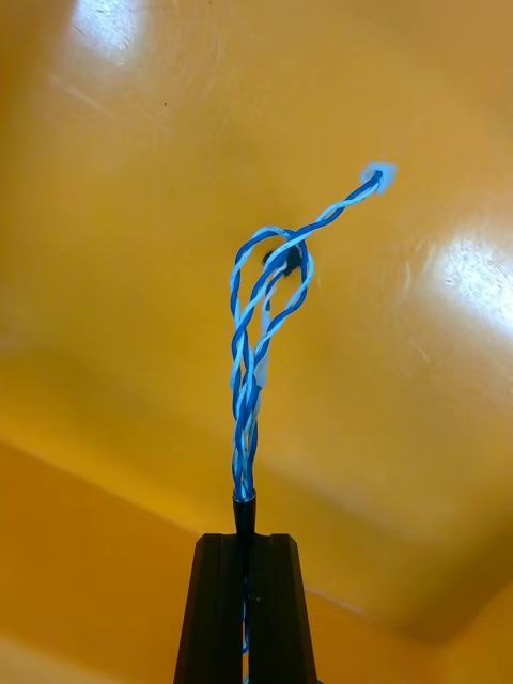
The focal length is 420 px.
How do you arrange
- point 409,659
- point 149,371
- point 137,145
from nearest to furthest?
point 137,145 < point 149,371 < point 409,659

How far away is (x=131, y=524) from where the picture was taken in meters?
0.176

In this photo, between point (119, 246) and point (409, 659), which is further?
point (409, 659)

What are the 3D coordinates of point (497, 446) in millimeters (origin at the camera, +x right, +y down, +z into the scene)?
(103, 43, 172)

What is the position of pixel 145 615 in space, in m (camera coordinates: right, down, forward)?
(-0.036, 0.097, 0.148)

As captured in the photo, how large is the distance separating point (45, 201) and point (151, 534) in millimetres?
137

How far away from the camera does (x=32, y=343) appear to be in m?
0.159

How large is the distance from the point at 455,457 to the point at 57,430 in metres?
0.165

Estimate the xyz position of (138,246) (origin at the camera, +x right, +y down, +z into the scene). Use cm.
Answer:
(-3.8, -3.3, 14.6)

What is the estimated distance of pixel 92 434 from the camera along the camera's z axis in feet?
0.562

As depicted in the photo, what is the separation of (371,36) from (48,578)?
20.2 centimetres

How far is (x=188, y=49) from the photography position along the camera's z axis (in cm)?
12.7

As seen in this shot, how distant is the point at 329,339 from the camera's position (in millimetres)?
157

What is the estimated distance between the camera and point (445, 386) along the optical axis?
163 millimetres

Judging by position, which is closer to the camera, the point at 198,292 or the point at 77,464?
the point at 198,292

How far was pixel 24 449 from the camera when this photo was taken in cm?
17.4

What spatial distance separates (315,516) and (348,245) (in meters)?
0.117

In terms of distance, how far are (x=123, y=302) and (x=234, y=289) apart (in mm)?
41

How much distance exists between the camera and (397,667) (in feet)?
0.632

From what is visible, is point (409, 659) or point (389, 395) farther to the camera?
point (409, 659)

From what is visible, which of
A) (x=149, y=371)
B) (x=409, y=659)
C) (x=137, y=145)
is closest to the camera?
(x=137, y=145)

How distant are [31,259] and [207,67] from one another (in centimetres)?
8.7

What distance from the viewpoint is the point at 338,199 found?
5.56 inches
